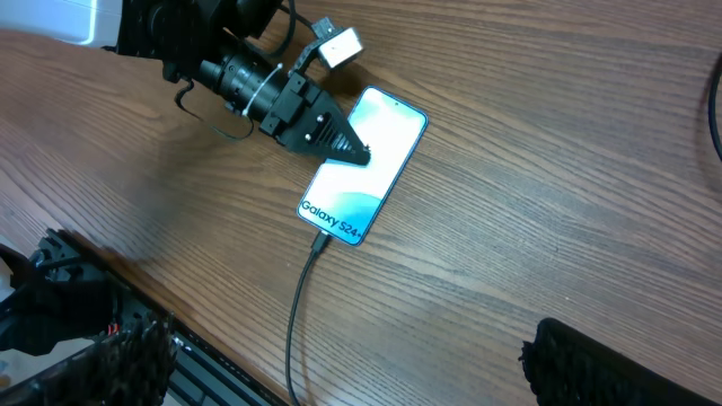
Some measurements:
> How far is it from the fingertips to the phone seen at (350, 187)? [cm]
30.3
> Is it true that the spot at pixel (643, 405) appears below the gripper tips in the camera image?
yes
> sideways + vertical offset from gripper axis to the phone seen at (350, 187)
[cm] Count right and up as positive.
[-1.0, -7.9]
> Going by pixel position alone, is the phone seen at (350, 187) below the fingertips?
no
